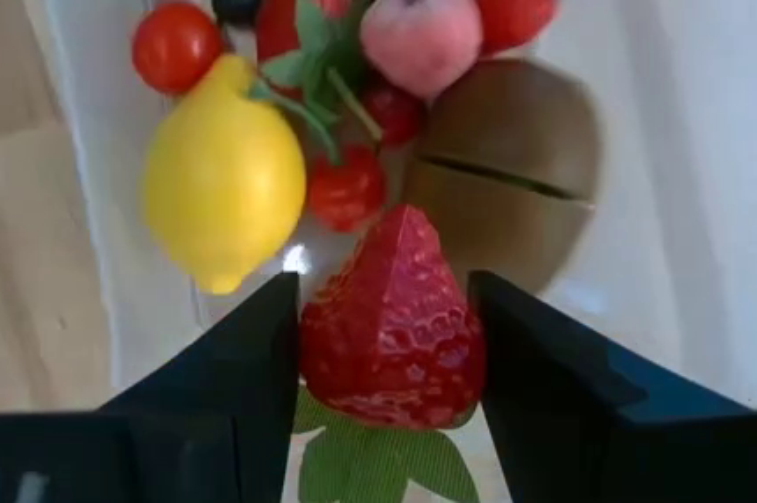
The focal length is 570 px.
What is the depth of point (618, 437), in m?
0.058
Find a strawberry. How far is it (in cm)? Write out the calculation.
Location: (389, 343)
Edges: (349, 263), (429, 427)
Size in pixels = sqrt((429 - 349)^2 + (427 - 263)^2) = 182 px
Real size ≈ 2.8 cm
Depth = focal length * real size / size in pixels = 570 * 2.8 / 182 = 8.8 cm
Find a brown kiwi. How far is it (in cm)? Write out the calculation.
Location: (504, 167)
Edges: (420, 141), (591, 211)
Size in pixels = sqrt((591 - 420)^2 + (211 - 141)^2) = 185 px
Real size ≈ 4.7 cm
Depth = focal length * real size / size in pixels = 570 * 4.7 / 185 = 14.5 cm
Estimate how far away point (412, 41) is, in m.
0.137
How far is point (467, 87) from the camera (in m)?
0.144
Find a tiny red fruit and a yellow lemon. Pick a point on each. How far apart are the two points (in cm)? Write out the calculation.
Tiny red fruit: pixel (347, 189), depth ≈ 16.0 cm
Yellow lemon: pixel (226, 167), depth ≈ 14.3 cm
Offset in the image plane ≈ 3.2 cm
Depth offset = 16.0 - 14.3 = 1.7 cm
Distance = sqrt(offset in the image plane^2 + depth offset^2) = sqrt(3.2^2 + 1.7^2) = 3.6 cm
